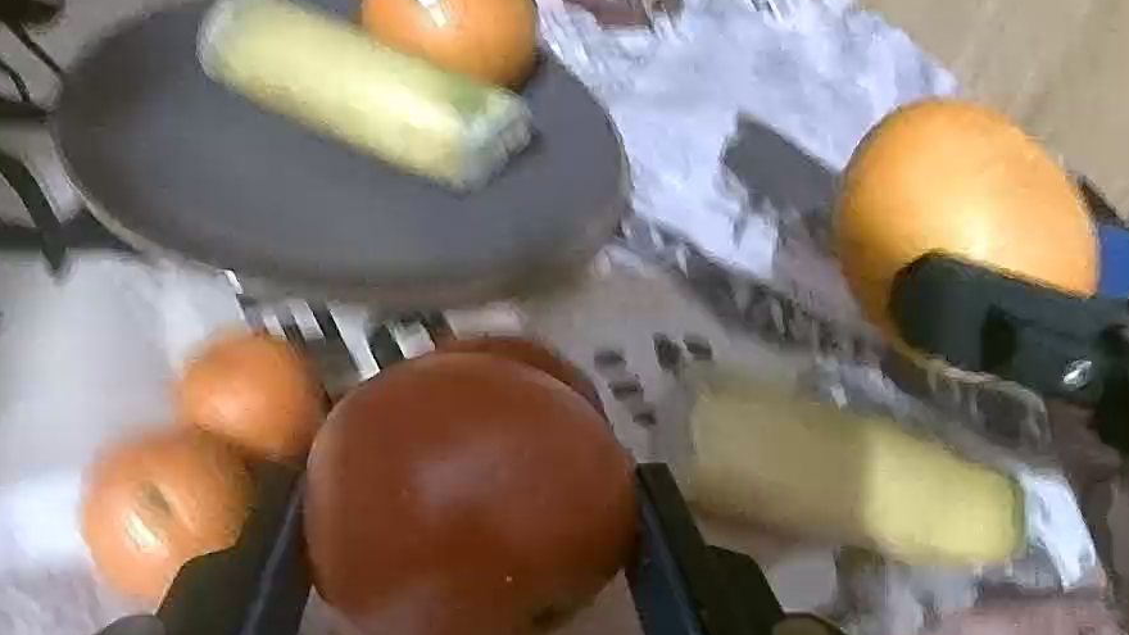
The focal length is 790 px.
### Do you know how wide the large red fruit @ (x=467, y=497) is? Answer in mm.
43

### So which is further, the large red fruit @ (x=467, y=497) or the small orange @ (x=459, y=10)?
small orange

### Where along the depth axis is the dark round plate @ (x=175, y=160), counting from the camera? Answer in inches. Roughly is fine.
9

